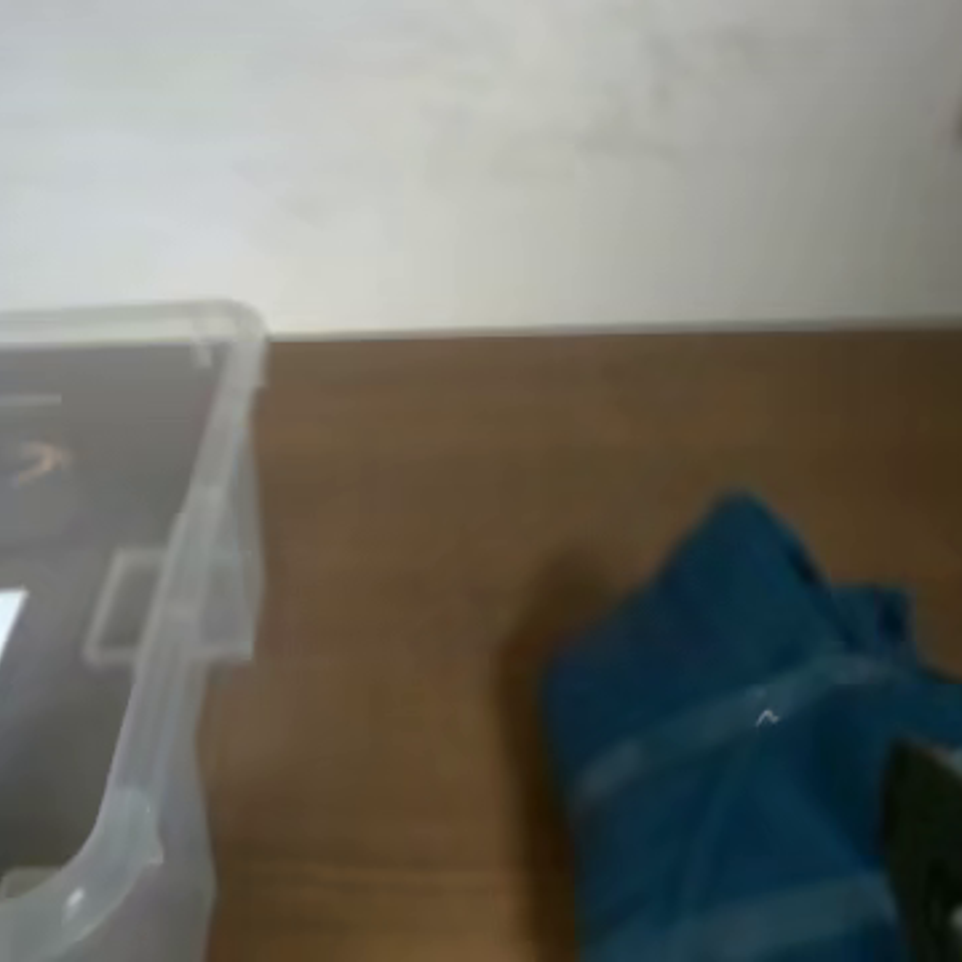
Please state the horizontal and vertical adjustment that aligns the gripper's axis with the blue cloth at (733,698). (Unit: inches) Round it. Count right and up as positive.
4, -4

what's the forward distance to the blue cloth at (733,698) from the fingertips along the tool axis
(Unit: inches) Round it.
6

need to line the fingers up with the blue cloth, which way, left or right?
right

